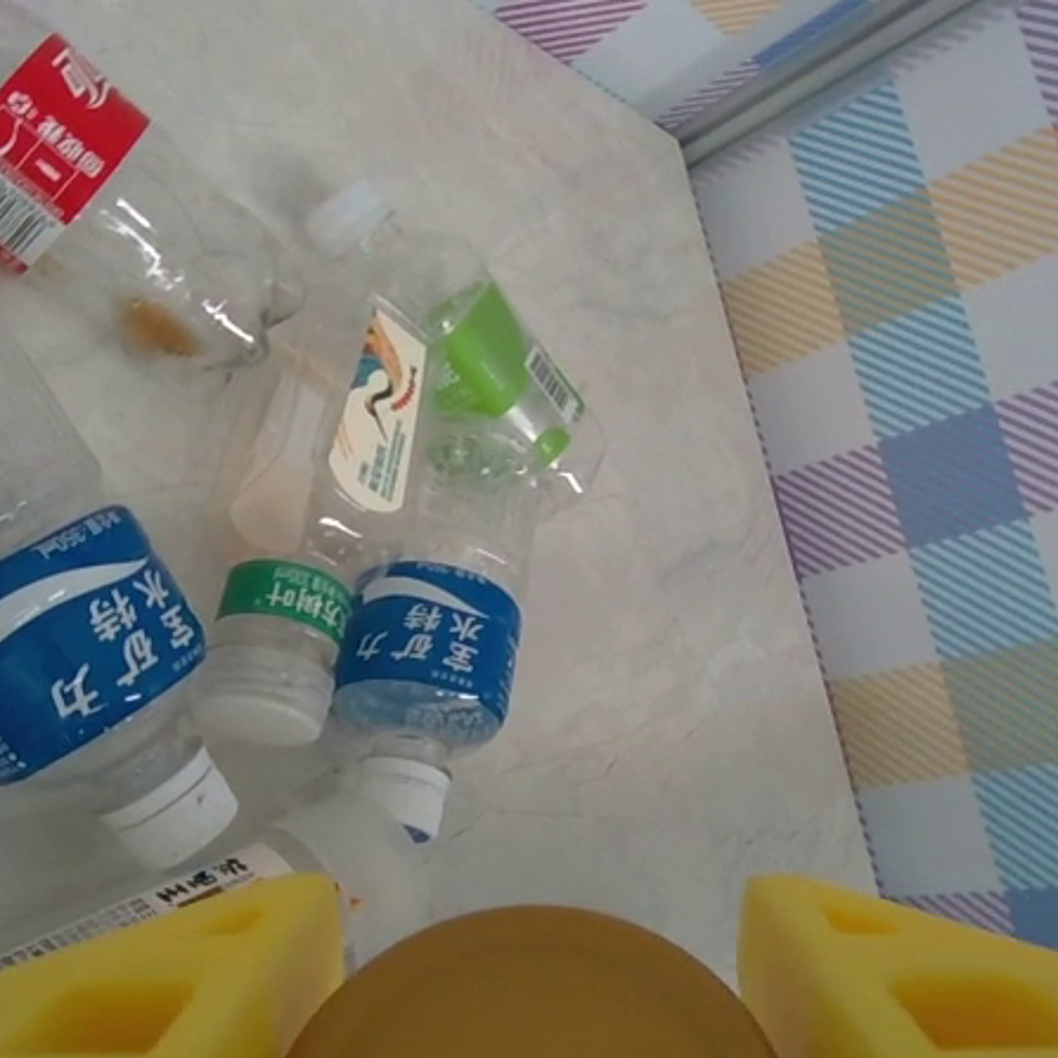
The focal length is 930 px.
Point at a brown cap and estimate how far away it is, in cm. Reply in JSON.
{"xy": [517, 1018], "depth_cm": 7.1}
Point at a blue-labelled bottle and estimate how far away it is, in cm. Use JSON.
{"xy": [34, 626], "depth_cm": 21.0}
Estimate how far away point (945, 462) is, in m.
0.697
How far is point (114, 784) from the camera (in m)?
0.234
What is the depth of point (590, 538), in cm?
50.9
